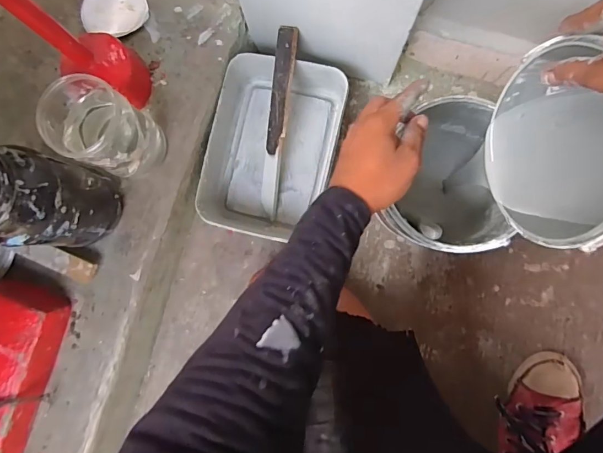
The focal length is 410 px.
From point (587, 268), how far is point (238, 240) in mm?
549

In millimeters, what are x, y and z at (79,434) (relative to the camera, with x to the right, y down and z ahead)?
(-319, 295, 576)

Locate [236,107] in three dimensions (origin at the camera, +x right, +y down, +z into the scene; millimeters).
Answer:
(-114, -207, 689)

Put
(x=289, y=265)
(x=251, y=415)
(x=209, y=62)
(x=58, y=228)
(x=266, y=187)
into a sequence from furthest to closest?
(x=266, y=187) > (x=209, y=62) > (x=58, y=228) > (x=289, y=265) > (x=251, y=415)

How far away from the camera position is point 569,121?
445mm

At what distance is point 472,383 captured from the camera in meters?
0.663

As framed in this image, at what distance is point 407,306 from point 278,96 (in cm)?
39.1

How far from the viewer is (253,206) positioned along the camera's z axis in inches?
26.98

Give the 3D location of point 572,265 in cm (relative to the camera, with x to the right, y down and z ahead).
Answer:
(41.6, 5.9, 65.6)

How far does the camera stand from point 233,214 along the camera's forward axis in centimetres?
69.3

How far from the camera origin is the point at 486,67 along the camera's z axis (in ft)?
2.002

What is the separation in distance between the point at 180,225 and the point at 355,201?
367mm

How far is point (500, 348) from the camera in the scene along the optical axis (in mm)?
671

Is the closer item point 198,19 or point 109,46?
point 109,46

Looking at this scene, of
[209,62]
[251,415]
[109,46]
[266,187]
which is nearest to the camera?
[251,415]

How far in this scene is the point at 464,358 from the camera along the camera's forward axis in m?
0.667

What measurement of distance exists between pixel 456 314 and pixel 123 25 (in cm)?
70.0

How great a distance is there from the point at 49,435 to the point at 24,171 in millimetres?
405

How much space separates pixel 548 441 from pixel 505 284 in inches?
8.63

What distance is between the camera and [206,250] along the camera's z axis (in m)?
0.702

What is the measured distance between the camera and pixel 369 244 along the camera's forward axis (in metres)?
0.677

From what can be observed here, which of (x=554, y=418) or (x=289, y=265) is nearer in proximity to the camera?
(x=289, y=265)

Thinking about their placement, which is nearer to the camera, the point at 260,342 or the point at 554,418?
the point at 260,342
